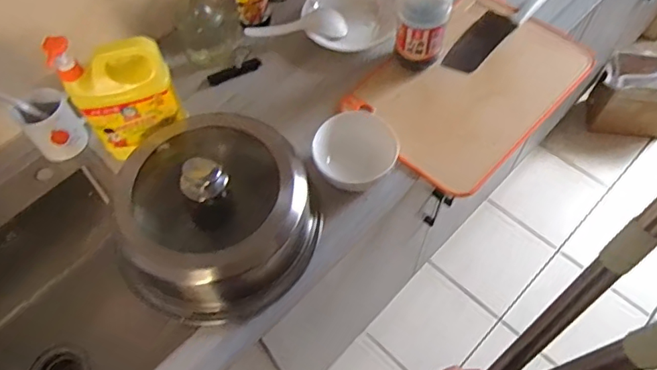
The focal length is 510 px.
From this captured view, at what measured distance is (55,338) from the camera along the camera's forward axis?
3.222 ft

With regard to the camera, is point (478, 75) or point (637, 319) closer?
point (478, 75)

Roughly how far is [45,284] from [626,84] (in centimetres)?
167.0

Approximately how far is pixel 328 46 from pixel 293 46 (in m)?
0.068

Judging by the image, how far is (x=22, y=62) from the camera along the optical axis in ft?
2.947

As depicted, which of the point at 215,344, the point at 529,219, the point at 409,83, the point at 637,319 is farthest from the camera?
the point at 529,219

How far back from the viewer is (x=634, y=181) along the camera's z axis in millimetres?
1676

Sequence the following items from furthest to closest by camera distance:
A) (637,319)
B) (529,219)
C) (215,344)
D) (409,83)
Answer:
(529,219) → (637,319) → (409,83) → (215,344)

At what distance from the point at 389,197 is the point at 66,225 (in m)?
0.583

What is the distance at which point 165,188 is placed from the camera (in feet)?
2.737

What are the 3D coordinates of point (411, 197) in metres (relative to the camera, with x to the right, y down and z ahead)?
(0.147, 0.023, 0.905)

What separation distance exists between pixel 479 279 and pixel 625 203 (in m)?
0.595

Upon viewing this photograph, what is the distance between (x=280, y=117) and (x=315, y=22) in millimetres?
222

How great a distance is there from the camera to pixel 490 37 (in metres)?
0.970

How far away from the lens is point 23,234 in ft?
2.824

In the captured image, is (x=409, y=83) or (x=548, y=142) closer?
(x=409, y=83)

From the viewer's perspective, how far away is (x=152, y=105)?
0.779 m

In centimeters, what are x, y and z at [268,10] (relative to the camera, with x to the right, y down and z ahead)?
(-12.0, -34.8, 101.9)

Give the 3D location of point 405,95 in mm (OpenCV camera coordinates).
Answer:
(140, -161, 930)

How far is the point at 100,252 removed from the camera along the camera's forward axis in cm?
99.2

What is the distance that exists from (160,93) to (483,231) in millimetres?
1120

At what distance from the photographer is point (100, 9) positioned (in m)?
0.946
